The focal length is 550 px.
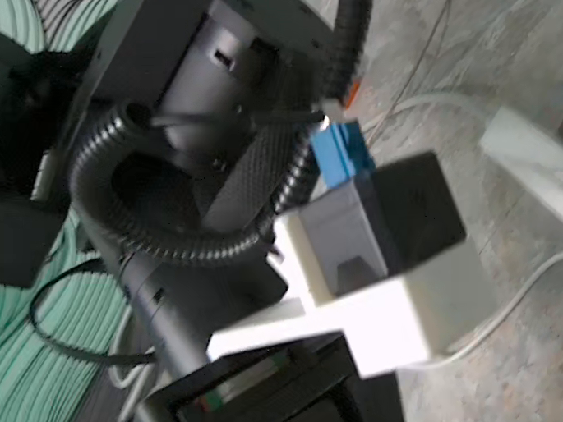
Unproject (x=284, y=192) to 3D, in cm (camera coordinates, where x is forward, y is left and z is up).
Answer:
(16.7, -0.3, 0.5)

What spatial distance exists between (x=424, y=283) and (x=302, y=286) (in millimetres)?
36

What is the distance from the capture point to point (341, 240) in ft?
0.472

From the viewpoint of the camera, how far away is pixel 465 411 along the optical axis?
29.6 centimetres

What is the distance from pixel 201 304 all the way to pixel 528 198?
0.602ft

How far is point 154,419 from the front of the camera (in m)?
0.182

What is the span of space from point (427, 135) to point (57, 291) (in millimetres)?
555

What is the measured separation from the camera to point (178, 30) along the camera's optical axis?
20.8 cm

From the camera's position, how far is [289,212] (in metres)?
0.169

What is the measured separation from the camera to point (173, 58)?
0.212 meters

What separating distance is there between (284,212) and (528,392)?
0.175 meters

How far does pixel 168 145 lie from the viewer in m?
0.218

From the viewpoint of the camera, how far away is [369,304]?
141 mm

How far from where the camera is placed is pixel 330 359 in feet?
0.661

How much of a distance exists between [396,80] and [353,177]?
32.9 centimetres

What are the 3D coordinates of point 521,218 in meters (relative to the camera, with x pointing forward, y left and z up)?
(0.293, -0.136, -0.004)

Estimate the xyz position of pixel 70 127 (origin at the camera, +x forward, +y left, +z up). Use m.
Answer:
(0.227, 0.071, 0.029)
